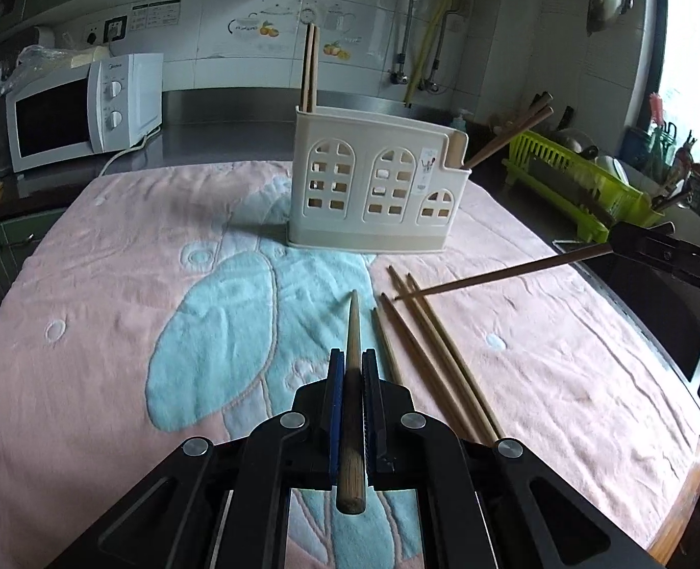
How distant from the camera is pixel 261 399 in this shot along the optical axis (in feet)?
0.639

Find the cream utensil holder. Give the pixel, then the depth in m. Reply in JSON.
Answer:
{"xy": [372, 194], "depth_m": 0.308}

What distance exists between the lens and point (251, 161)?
535 millimetres

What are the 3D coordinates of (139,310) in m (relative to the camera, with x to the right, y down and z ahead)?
(-0.181, 0.023, 0.226)

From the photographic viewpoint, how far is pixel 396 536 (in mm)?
136

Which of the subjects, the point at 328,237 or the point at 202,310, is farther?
the point at 328,237

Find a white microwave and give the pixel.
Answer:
(80, 107)

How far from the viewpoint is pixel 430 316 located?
284mm

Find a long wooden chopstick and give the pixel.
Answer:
(351, 357)

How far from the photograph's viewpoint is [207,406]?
180 mm

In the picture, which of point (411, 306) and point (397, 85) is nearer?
point (411, 306)

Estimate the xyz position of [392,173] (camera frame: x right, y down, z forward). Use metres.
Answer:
(0.041, -0.109, 0.295)

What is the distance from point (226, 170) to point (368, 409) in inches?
20.17

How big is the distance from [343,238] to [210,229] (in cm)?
15.6

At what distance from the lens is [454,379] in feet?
0.757

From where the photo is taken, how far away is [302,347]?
236 mm

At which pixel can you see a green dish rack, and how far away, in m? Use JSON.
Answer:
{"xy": [583, 179], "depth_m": 0.568}

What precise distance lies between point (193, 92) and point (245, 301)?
94.5 centimetres

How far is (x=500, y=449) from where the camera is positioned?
0.063 metres

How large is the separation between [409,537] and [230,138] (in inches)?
33.26

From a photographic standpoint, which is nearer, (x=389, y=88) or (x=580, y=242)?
(x=580, y=242)
